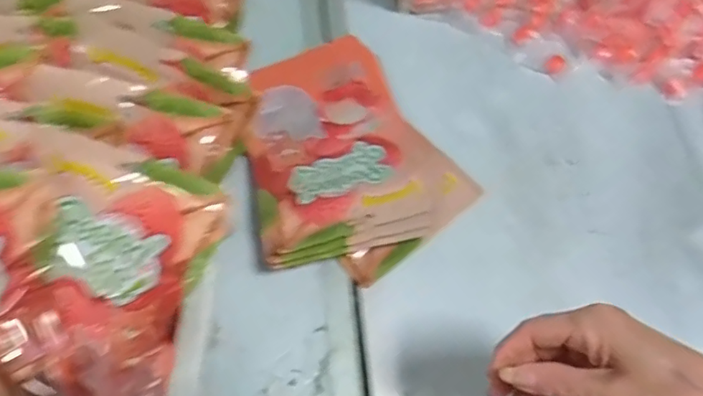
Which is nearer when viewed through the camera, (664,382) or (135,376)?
(664,382)

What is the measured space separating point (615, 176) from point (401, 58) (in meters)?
0.269

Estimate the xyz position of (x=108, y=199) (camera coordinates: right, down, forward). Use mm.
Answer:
(-173, 0, 387)

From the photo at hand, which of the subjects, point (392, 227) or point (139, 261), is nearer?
point (139, 261)

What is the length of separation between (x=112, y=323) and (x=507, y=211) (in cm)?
36.2

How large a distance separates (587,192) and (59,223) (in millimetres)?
470

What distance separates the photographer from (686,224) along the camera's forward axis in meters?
0.525

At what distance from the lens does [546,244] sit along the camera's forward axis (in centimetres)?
51.9

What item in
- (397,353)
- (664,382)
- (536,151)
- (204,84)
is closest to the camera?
(664,382)

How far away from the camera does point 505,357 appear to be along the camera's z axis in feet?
1.101

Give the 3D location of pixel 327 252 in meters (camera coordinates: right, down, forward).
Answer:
(-0.022, 0.048, 0.488)

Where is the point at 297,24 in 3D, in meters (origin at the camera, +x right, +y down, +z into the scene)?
(-0.072, -0.232, 0.711)

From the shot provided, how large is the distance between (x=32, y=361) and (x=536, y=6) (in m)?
0.635

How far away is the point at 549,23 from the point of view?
2.167 feet

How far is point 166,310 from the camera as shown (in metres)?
0.400

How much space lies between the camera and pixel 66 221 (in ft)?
1.274

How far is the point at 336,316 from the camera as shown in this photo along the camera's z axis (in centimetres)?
48.9

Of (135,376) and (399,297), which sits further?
(399,297)

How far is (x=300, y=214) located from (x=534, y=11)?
0.402 metres

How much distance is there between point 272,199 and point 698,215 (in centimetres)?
41.0

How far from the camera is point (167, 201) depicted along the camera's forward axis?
0.382m

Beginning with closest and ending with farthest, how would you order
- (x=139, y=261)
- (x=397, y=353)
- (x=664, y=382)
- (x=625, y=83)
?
(x=664, y=382) < (x=139, y=261) < (x=397, y=353) < (x=625, y=83)

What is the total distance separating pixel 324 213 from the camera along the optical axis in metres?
0.503
